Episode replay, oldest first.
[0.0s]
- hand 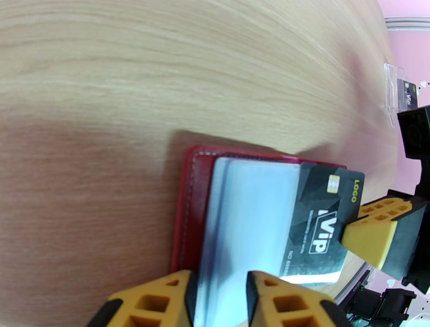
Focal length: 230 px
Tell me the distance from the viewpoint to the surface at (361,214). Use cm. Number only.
13.9
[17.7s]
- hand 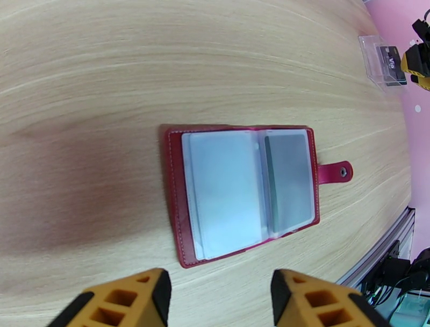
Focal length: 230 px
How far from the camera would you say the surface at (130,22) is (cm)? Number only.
14.8
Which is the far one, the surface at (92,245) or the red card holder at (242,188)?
red card holder at (242,188)
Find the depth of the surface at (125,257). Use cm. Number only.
14.4
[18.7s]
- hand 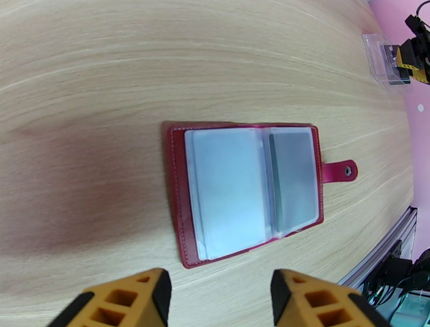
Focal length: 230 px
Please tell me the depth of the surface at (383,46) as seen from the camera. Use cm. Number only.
30.8
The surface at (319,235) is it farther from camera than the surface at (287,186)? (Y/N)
Y
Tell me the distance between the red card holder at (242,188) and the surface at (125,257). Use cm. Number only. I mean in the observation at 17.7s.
10.5
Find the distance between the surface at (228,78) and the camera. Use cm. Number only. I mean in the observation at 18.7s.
18.0
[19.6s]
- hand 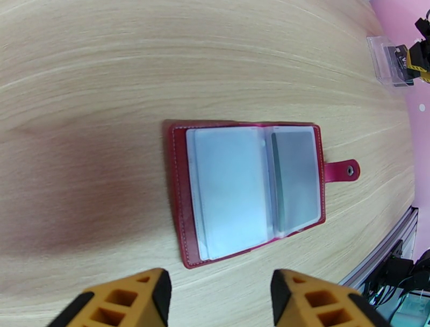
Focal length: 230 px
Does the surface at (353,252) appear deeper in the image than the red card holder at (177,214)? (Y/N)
Y
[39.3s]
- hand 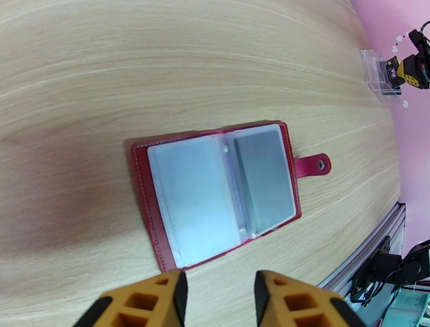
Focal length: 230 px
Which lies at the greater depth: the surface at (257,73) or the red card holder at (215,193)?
surface at (257,73)
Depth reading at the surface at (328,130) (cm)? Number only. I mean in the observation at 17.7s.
24.7
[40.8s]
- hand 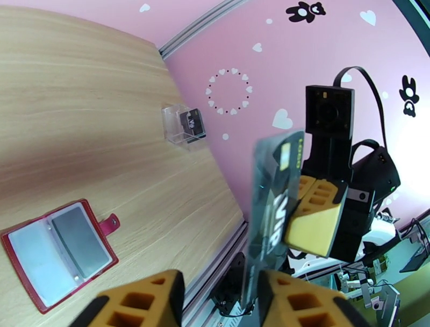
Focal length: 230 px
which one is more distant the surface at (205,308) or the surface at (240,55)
surface at (240,55)
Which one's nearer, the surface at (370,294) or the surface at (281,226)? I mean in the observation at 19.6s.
surface at (281,226)
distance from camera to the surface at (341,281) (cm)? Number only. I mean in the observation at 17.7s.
26.3
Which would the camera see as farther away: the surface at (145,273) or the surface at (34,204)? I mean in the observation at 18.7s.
surface at (34,204)
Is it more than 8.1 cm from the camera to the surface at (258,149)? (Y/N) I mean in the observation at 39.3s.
Y
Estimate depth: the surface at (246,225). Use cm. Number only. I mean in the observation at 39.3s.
19.2
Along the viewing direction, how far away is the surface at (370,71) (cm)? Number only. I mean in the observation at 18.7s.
31.7
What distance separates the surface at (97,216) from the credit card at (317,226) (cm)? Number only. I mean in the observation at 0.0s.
12.0
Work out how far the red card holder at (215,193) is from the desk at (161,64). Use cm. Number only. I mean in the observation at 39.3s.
11.6
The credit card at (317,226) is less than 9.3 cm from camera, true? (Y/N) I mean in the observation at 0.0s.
N
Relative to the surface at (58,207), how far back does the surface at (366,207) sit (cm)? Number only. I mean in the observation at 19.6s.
15.4
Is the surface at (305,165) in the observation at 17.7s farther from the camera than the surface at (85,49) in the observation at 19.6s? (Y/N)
Y
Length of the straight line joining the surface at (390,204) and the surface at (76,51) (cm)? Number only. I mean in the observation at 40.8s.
101.3
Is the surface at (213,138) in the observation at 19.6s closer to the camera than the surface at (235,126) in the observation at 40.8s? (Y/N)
Y
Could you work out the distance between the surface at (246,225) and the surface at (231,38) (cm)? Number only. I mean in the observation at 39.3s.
18.6
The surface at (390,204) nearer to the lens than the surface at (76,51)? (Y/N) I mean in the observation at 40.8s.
N
